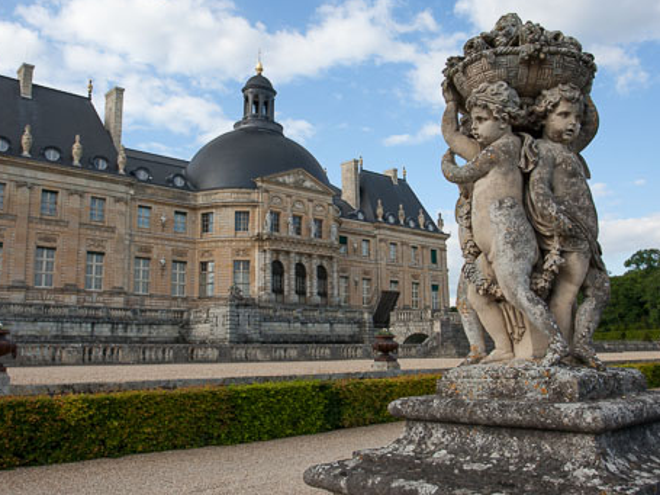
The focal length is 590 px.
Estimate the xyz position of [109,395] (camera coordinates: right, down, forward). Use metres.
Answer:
(-2.73, 1.83, 7.28)

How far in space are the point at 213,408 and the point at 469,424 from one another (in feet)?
19.5

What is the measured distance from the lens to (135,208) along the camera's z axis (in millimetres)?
35827

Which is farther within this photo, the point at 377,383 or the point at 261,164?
the point at 261,164

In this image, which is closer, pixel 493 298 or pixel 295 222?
pixel 493 298

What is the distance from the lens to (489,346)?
3.47m

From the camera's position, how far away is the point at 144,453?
7331 mm

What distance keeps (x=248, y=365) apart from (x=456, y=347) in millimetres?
10843

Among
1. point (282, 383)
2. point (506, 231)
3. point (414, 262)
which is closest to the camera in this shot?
point (506, 231)

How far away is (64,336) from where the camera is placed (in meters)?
23.8

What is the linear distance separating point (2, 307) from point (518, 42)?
79.6 ft

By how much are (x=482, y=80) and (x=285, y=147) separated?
39193 millimetres

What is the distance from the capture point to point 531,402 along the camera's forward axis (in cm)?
244

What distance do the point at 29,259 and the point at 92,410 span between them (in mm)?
27036

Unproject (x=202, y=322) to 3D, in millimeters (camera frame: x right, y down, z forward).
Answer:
(-6092, 3596, 28112)

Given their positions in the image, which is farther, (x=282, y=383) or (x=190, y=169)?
(x=190, y=169)

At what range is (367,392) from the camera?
376 inches

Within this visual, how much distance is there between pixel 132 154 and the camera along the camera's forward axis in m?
39.5

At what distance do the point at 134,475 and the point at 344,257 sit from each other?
40.0 metres

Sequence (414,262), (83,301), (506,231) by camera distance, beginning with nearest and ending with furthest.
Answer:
(506,231), (83,301), (414,262)

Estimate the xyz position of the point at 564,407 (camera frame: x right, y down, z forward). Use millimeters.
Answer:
(904, 614, 2281)

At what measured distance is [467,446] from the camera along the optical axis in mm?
2555

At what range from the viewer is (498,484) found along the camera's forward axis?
7.44 ft
